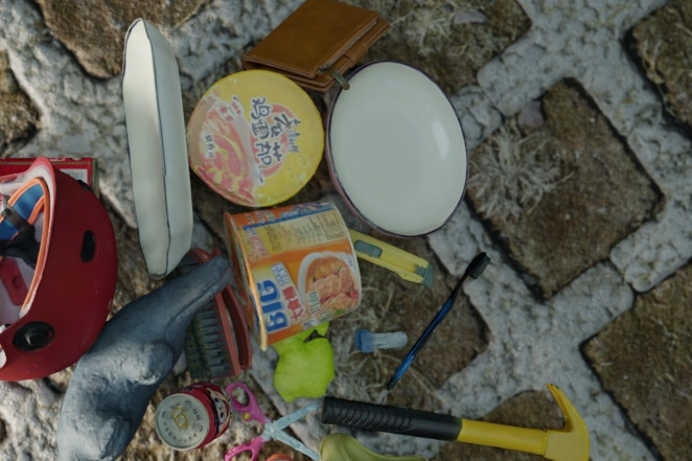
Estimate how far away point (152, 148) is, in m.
0.98
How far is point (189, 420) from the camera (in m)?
0.99
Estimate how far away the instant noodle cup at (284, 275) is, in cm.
100.6
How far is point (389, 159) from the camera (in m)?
1.01
